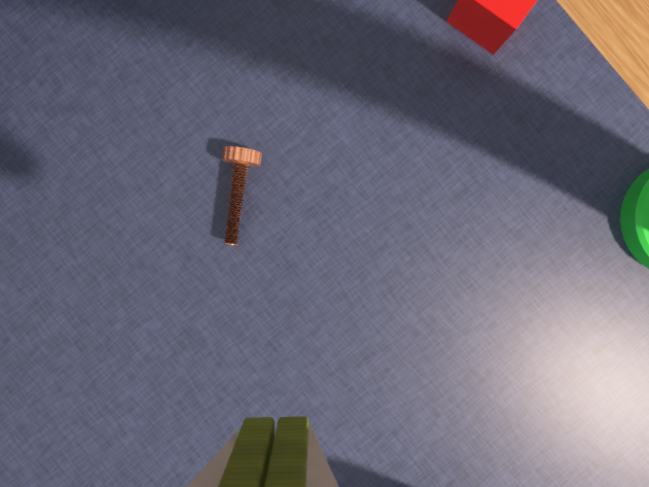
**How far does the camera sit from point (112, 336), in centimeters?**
Approximately 36 centimeters.

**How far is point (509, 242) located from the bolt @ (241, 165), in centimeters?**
Approximately 21 centimeters.

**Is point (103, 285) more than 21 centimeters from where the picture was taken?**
Yes.

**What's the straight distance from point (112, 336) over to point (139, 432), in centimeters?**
Approximately 8 centimeters.

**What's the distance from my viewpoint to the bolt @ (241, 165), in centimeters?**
Approximately 34 centimeters.

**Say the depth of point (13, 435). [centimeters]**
Approximately 36 centimeters.

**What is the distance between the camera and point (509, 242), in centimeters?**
Approximately 35 centimeters.

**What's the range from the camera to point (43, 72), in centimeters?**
Approximately 36 centimeters.

